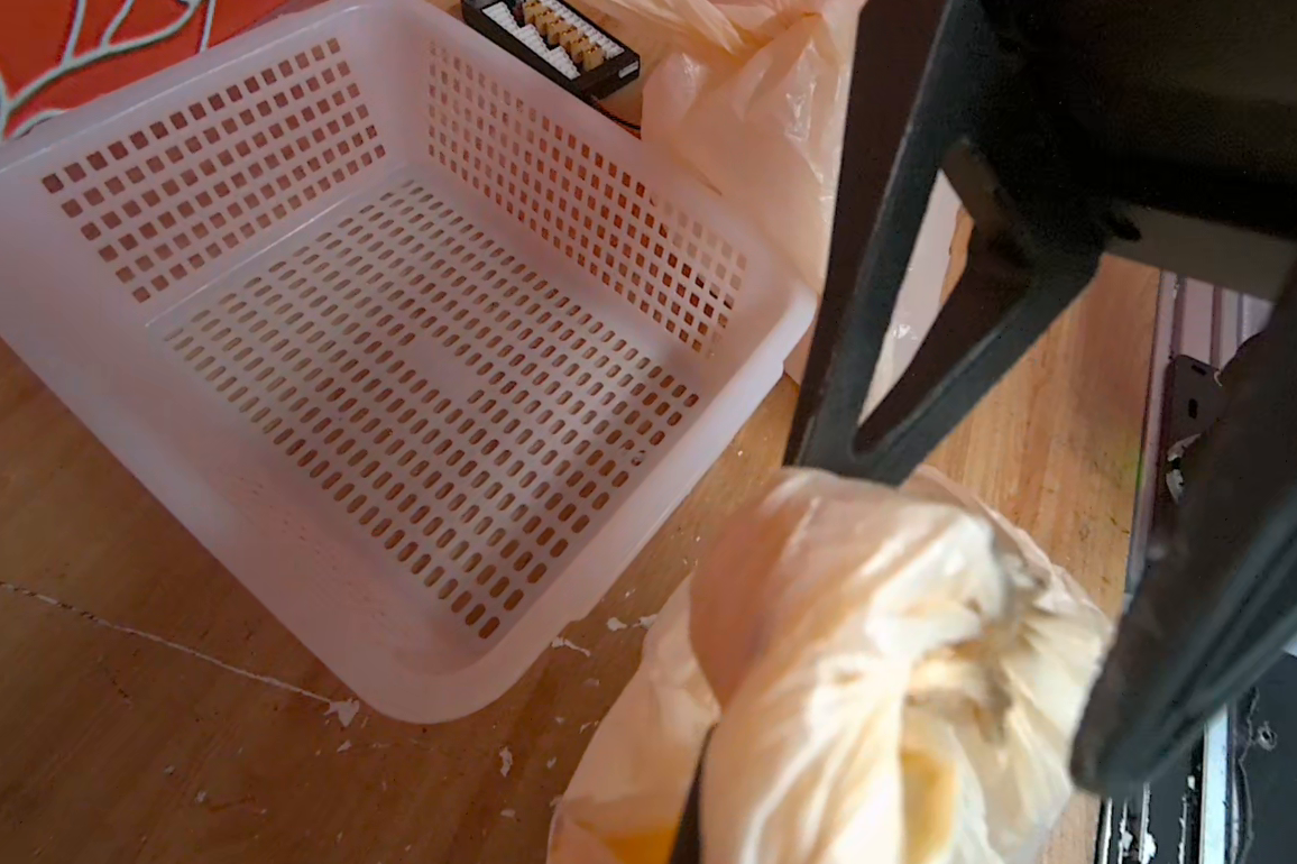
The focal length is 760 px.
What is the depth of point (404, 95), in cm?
49.2
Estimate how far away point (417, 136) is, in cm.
50.9
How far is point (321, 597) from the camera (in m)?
0.270
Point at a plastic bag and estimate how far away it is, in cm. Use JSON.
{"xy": [863, 852], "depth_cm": 7.1}
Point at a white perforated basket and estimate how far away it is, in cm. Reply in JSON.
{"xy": [399, 314], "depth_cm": 45.8}
